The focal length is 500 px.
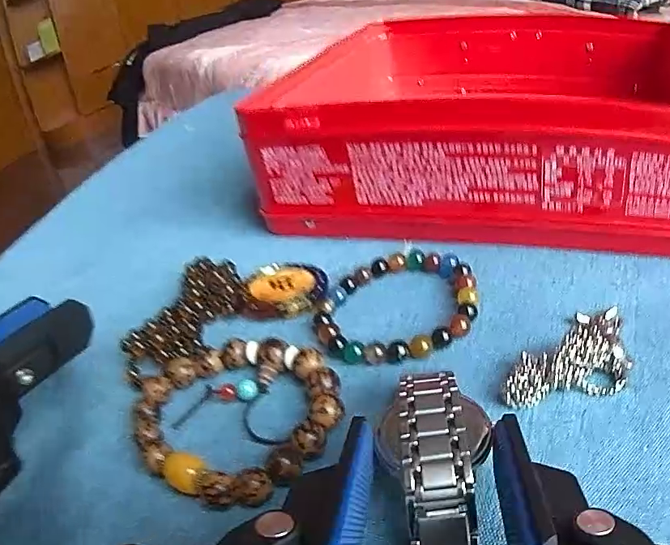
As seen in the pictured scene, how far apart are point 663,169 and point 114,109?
10.775 ft

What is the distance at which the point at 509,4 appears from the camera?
1141mm

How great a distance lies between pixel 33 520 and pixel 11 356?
0.068 m

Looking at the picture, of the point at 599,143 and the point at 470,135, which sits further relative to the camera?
the point at 470,135

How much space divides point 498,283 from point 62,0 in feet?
10.651

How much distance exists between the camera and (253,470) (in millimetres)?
136

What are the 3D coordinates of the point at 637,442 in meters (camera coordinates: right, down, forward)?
(0.087, 0.050, 0.121)

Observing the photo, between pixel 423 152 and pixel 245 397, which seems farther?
pixel 423 152

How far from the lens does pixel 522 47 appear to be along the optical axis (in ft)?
1.138

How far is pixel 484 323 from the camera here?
6.90 inches

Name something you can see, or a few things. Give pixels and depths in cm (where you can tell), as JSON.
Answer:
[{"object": "silver chain", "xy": [569, 366]}, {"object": "multicolour bead bracelet", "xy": [398, 311]}, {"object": "brown wooden bead bracelet", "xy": [236, 421]}, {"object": "steel watch", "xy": [441, 485], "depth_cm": 10.4}, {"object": "open red tin box", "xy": [514, 178], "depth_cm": 18.8}]

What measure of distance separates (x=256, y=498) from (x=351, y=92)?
0.285 metres

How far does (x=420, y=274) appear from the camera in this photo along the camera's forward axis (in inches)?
8.16

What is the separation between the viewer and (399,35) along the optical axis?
37.9cm

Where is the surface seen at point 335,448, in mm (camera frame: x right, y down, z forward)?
(-1, 53, 146)

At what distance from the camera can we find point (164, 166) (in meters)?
0.390

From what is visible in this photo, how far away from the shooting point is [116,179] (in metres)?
0.400

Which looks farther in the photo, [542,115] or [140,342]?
[140,342]
